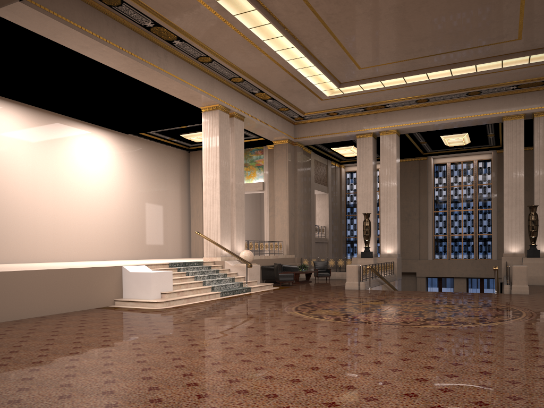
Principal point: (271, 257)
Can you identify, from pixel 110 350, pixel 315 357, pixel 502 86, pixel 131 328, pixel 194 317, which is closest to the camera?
pixel 315 357

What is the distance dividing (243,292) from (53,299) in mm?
5861

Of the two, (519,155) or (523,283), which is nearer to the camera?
(523,283)

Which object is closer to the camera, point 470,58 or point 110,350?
point 110,350

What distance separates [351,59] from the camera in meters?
15.1

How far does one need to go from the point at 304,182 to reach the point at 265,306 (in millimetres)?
12981

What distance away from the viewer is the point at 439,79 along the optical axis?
16607mm

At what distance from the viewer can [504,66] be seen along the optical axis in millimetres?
15504

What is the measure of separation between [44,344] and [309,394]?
437cm

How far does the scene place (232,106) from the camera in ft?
54.8

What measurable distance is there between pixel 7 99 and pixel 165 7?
7.09 meters

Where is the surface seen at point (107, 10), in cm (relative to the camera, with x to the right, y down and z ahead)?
(-402, -602, 1140)

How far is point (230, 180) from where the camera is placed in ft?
56.4

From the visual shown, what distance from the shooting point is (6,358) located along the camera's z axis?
5.83 metres

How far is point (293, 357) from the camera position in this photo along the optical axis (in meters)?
5.74

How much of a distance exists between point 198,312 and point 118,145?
478 inches

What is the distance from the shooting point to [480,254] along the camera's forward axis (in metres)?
25.2

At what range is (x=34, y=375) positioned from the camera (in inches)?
197

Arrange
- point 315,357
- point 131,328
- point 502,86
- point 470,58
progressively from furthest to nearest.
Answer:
point 502,86, point 470,58, point 131,328, point 315,357

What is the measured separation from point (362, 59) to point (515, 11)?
14.8 ft

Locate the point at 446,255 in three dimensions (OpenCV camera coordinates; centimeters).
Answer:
(967, -14, 2594)

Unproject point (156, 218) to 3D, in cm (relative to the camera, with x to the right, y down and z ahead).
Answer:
(-534, -184, 2175)

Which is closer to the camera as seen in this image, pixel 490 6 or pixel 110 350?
pixel 110 350
